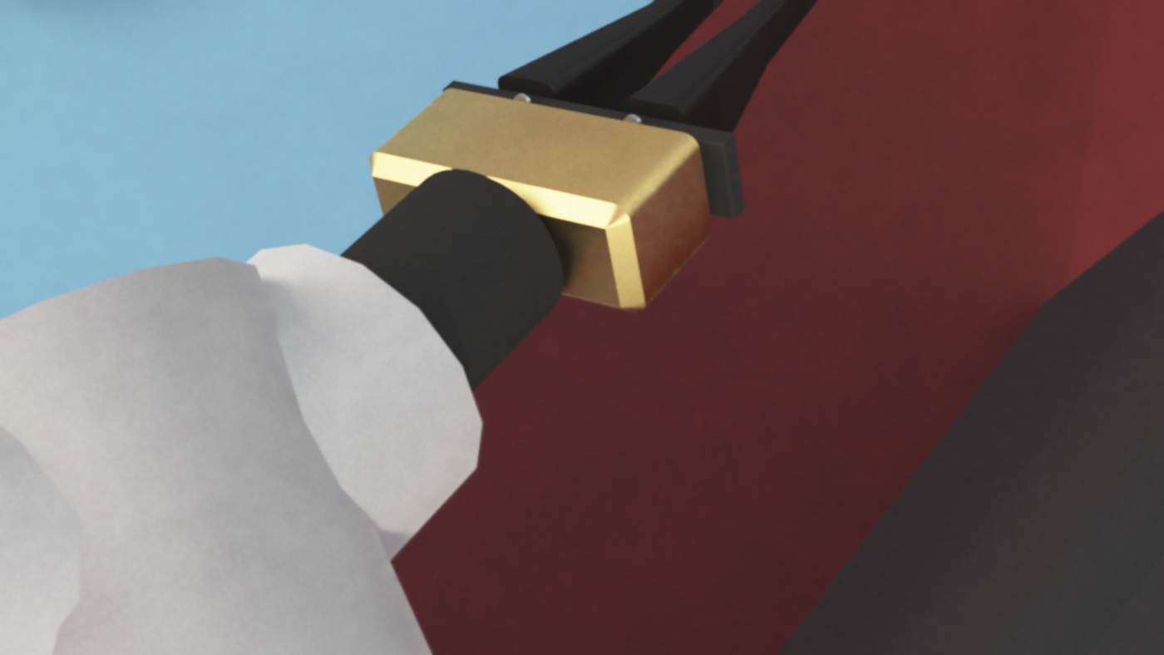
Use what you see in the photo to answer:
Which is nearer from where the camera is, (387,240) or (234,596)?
(234,596)

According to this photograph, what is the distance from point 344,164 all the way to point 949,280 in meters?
0.98

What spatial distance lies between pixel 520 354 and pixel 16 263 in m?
0.91

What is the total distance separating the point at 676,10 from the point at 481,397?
122.4cm

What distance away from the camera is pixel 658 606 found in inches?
68.53

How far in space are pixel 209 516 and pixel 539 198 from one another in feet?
0.44

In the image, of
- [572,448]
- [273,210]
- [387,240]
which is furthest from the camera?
[572,448]

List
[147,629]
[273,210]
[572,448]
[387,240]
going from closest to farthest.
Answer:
1. [147,629]
2. [387,240]
3. [273,210]
4. [572,448]

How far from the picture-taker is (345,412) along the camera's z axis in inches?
16.26

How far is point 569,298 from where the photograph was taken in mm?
1784

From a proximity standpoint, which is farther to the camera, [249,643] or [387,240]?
[387,240]

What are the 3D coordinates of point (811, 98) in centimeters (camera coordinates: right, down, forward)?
(20.6, -20.6, 181.1)

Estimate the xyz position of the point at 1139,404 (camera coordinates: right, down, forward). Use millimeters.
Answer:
(250, 34, 903)

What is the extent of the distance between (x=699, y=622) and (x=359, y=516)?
4.440 ft

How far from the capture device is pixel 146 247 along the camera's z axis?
0.90m

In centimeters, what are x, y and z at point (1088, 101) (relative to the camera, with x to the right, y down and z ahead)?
(45.5, -20.2, 180.9)

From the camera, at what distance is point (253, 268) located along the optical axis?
42.2 centimetres

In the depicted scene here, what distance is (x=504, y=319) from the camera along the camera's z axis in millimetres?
464

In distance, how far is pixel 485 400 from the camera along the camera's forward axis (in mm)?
1770

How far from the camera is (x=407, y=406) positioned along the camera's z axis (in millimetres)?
423

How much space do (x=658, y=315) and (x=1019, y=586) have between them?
94.3 centimetres

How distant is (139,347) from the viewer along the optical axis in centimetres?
38.3
